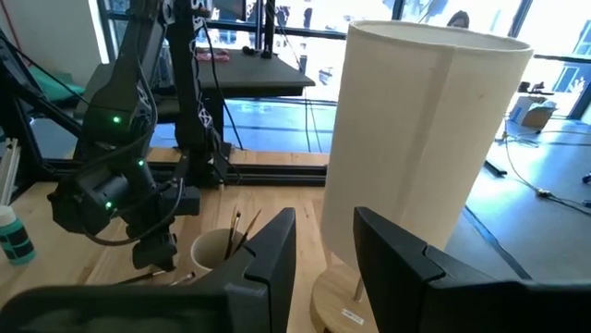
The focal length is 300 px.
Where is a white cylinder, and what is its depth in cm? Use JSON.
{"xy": [431, 77], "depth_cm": 21.2}
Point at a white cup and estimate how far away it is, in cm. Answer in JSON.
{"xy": [210, 244], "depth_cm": 44.5}
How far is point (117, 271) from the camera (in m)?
0.49
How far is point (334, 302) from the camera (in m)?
0.45
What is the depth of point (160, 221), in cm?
43.6
